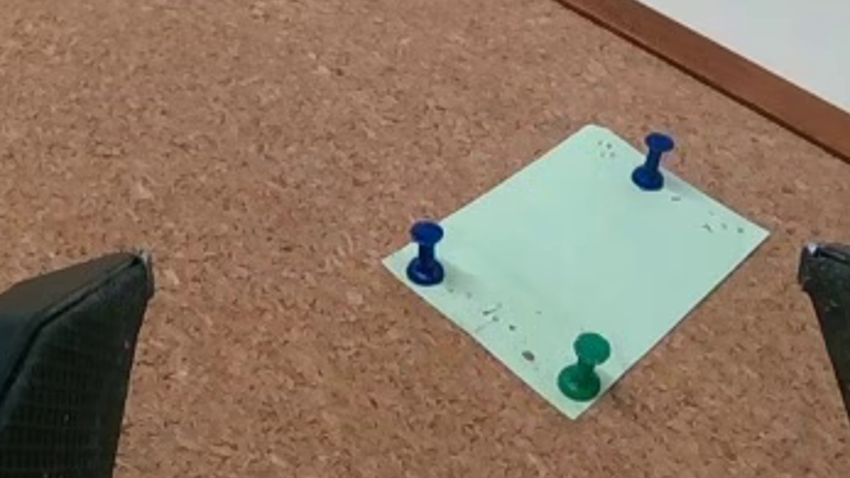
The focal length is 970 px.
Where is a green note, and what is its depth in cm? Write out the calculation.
Location: (576, 265)
Opposite edges: (508, 180), (664, 336)
Span in pixels = √((664 − 508)² + (336 − 180)²) = 221 px
Real span ≈ 5.0 cm
Distance from the camera = focal length × real span ÷ span in pixels = 970 × 5.0 ÷ 221 = 21.9 cm
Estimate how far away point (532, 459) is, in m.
0.168
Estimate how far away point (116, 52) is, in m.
0.239
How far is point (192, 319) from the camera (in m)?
0.181
